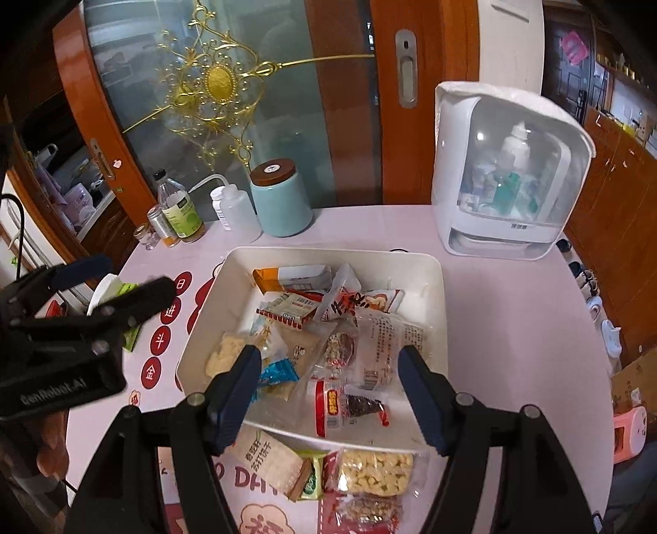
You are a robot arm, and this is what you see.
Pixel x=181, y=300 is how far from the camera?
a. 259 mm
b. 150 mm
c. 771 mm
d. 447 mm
d. 447 mm
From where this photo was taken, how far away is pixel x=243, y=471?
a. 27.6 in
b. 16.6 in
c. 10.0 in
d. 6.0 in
c. 10.0 in
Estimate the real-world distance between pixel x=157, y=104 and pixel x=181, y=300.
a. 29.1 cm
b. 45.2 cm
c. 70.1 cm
b. 45.2 cm
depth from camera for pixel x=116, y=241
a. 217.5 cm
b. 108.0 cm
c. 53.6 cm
b. 108.0 cm
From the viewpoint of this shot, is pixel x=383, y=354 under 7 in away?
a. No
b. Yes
a. No
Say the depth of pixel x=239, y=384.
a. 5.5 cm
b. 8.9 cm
b. 8.9 cm
